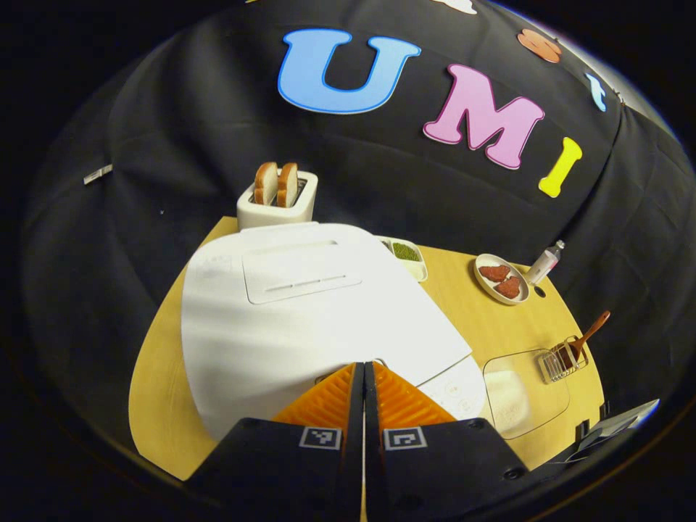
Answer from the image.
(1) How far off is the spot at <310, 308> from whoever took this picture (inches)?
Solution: Maybe 7.2 inches.
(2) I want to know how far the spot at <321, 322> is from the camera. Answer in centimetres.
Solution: I'd estimate 17.4 centimetres.
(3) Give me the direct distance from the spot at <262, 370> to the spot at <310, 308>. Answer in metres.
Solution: I get 0.070 metres.
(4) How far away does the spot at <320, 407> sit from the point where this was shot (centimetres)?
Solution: 8.9 centimetres or so.
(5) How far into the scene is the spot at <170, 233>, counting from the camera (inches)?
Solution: Estimated at 23.8 inches.
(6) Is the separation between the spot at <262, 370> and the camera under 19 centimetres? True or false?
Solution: true
